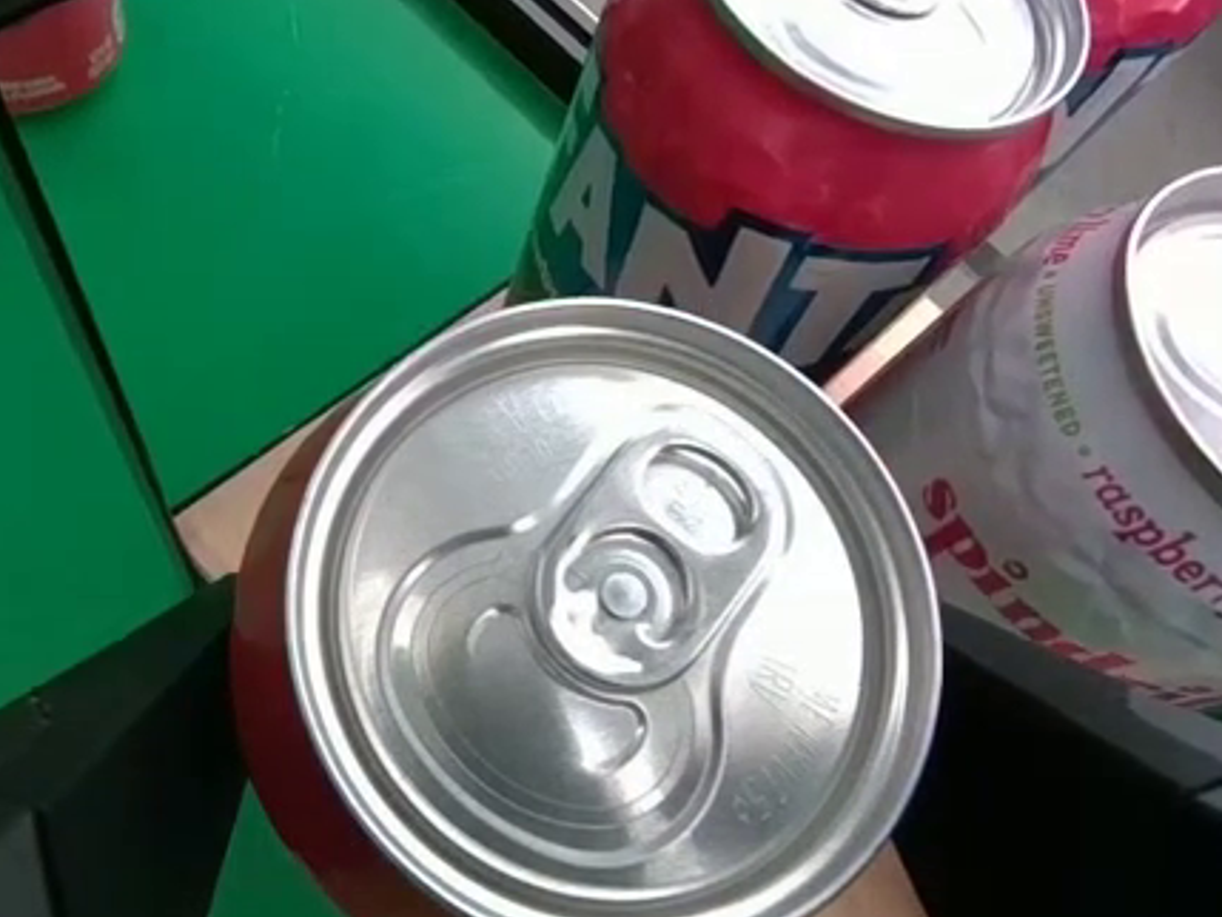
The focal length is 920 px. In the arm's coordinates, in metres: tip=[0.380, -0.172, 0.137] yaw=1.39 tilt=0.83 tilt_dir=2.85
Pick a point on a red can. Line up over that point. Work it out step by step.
Red can: pixel (605, 627)
Where the gripper would land: (572, 619)
Error right in the image ~ -0.005 m (as if seen from straight overhead; perspective puts the point's pixel right of the landing spot)
Error up in the image ~ -0.011 m
Image right, in the arm's axes = (cos(yaw), sin(yaw)) = (cos(1.39), sin(1.39)) = (0.180, 0.984)
Image up, in the arm's axes = (-sin(yaw), cos(yaw)) = (-0.984, 0.180)
Move = error right * image right + error up * image up = -0.005 * (0.180, 0.984) + (-0.011) * (-0.984, 0.180) = (0.010, -0.007) m
Target = tip + move = (0.380, -0.172) + (0.010, -0.007) = (0.390, -0.179) m
Length of the move = sqrt(0.010**2 + (-0.007)**2) = 0.012 m
Lined up to begin with (within 0.02 m)? 0.012 < 0.02, so yes
